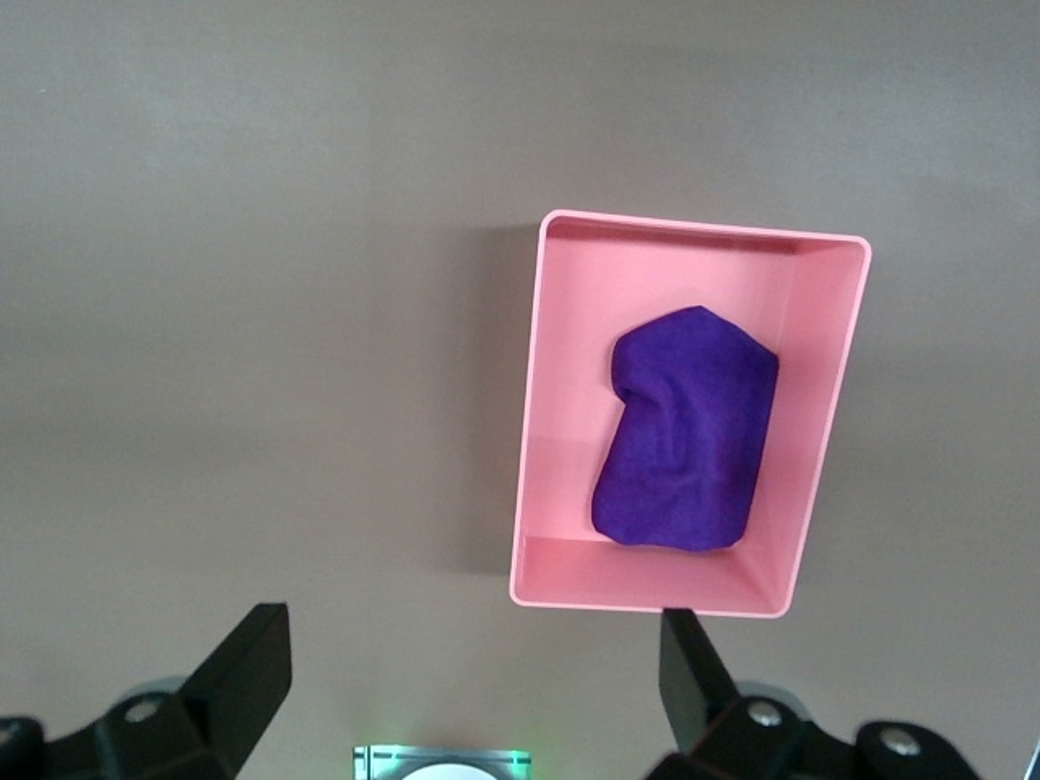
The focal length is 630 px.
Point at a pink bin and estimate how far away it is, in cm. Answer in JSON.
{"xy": [553, 407], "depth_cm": 58.8}
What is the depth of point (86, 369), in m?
0.565
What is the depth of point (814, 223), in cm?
54.5
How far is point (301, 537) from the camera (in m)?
0.619
